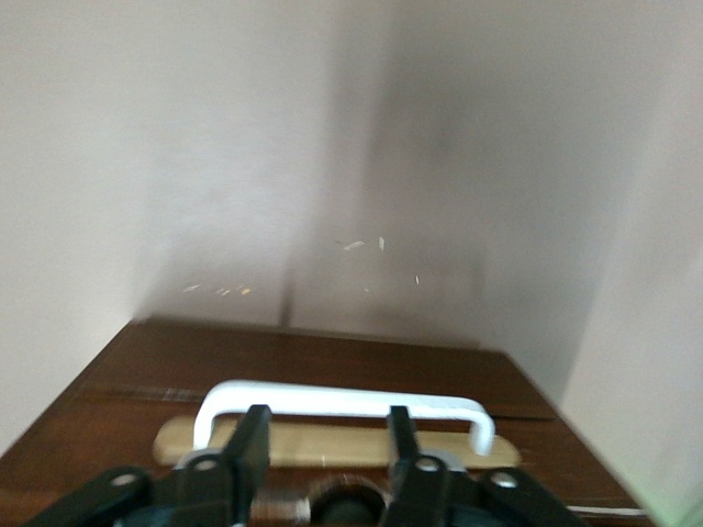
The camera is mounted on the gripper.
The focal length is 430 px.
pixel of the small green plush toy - Not in this picture.
